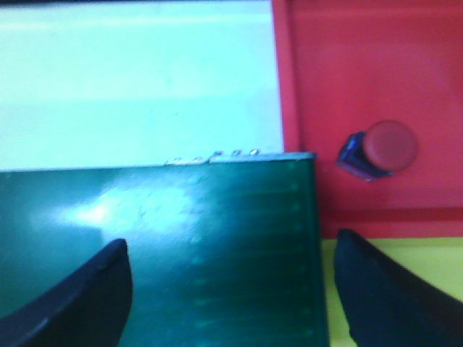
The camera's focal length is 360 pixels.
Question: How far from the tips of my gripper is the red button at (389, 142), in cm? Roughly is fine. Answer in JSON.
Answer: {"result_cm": 18}

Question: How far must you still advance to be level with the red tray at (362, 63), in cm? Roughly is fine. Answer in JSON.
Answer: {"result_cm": 26}

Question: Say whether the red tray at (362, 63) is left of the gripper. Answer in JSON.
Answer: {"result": false}

